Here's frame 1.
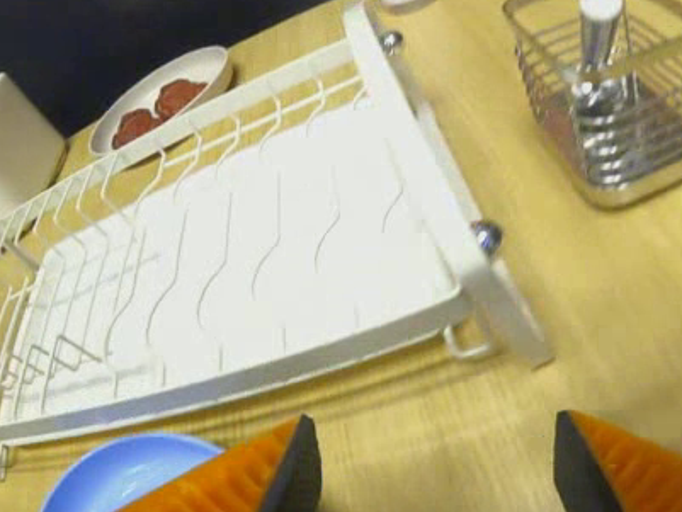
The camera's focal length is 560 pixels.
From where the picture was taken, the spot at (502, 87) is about 361 millimeters away.
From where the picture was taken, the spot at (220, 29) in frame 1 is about 707 millimeters away.
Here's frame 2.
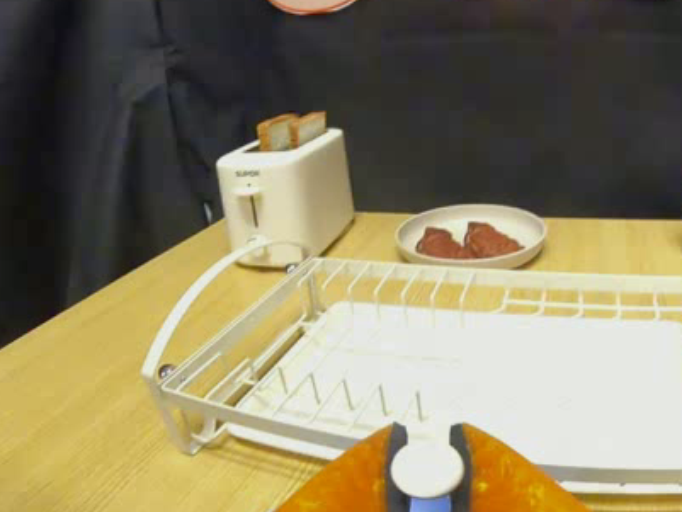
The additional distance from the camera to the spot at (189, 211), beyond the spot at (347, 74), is 177 millimeters.
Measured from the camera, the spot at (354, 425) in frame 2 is 380 millimeters away.
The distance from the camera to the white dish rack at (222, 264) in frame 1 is 350 millimeters.
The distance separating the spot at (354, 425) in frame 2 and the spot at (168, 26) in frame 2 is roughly 888 millimeters.
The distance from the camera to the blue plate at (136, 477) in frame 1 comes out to 245 millimeters.
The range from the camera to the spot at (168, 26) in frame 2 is 923 millimeters.
